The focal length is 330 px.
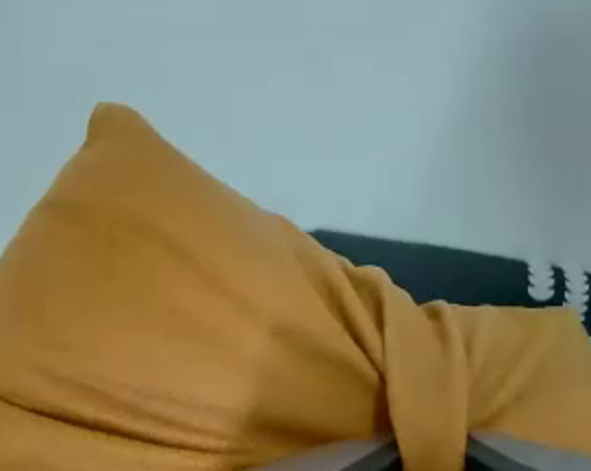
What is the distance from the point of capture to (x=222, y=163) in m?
0.57

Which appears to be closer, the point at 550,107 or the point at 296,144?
the point at 550,107

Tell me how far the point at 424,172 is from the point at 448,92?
0.12 metres

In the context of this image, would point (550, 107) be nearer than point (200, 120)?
Yes

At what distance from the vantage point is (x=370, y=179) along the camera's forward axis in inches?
19.68

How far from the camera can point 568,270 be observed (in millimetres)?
401

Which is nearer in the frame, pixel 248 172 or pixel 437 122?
pixel 437 122

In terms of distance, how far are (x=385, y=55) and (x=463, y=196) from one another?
239 mm

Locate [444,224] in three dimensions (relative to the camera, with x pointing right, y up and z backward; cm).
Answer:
(22.9, 2.1, -48.0)

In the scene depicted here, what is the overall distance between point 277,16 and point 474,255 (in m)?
0.47

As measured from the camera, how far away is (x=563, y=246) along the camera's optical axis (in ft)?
1.32

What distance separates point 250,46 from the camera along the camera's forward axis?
0.49 meters

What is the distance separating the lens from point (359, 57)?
443 mm

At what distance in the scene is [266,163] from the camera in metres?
0.55

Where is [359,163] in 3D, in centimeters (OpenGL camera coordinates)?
(9.2, 11.1, -49.8)

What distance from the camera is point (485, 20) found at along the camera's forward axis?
359 mm

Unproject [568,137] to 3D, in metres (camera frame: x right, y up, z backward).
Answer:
(0.380, 0.160, -0.359)

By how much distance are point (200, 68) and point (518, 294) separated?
0.62 metres

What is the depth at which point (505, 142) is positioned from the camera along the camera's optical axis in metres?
0.40

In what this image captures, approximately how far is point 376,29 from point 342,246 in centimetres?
32.3

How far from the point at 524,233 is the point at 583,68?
0.27m
